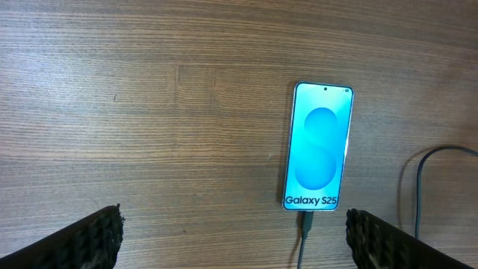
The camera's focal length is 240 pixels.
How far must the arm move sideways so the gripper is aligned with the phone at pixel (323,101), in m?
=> It's 0.092 metres to the right.
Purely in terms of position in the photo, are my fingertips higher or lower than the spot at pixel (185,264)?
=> The fingertips are higher in the photo.
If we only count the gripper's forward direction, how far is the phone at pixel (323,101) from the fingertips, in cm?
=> The phone at pixel (323,101): 18.5 centimetres.
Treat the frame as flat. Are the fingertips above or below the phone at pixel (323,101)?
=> In the frame, the fingertips are below the phone at pixel (323,101).
